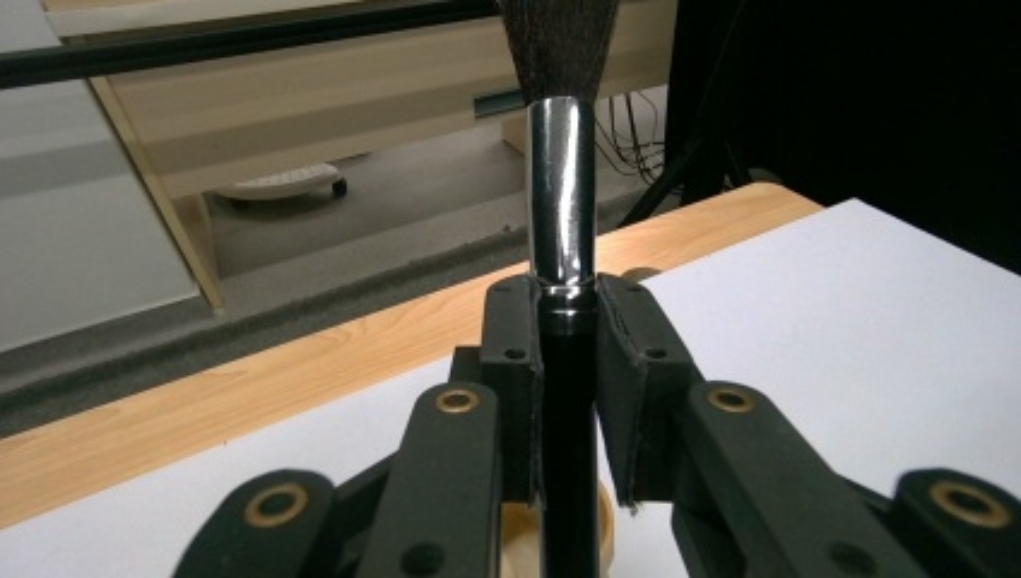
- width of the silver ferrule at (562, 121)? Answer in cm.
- 1.1 cm
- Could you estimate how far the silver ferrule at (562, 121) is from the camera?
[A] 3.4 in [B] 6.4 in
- [A]
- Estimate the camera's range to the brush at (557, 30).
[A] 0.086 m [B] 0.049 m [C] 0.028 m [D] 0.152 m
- [A]
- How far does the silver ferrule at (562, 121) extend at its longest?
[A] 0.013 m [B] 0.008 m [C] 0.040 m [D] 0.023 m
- [C]
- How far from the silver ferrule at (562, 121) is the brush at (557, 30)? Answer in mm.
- 15 mm
